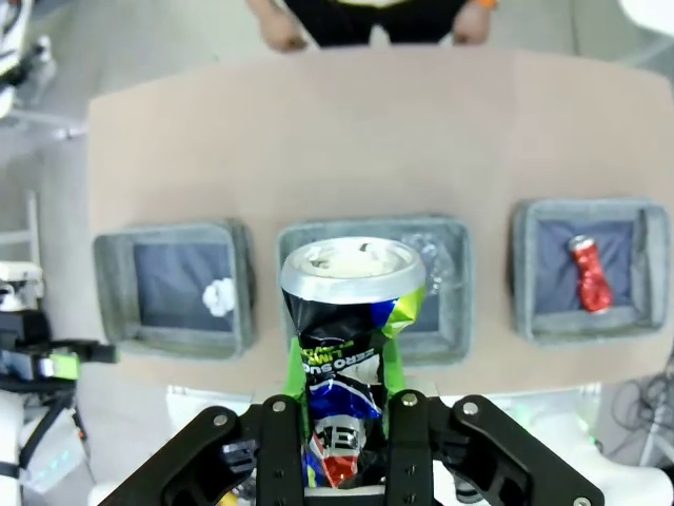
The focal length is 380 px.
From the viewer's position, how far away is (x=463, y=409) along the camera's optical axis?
98mm

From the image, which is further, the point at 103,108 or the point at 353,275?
the point at 103,108

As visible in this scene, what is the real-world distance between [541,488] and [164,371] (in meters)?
0.77

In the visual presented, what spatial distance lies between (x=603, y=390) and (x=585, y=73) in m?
1.61

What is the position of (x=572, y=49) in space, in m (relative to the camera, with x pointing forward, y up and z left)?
(1.293, 0.949, -1.055)

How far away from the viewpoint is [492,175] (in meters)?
0.58

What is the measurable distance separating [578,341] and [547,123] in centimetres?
35.8

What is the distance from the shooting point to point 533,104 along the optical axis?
1.804 feet

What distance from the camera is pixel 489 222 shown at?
588mm

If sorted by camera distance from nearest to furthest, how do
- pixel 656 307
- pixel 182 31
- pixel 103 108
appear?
pixel 656 307 < pixel 103 108 < pixel 182 31

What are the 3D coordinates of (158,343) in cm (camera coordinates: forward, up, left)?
(67.3, -15.4, 33.9)

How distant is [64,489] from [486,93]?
3.36 m

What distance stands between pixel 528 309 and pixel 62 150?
218.6 cm

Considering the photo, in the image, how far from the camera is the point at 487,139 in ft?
1.87

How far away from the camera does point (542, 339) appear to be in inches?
21.01

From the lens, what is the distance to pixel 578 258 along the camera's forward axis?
52.9 cm

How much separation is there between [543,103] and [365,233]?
0.38 meters

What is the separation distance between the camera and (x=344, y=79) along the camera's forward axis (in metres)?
0.59

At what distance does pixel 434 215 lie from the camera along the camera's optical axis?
0.60 meters

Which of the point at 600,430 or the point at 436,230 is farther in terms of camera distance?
the point at 600,430

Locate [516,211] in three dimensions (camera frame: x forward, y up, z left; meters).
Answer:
(0.579, 0.083, -0.295)

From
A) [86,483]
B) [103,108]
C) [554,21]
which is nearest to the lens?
[103,108]

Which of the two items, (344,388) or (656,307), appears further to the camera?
(656,307)
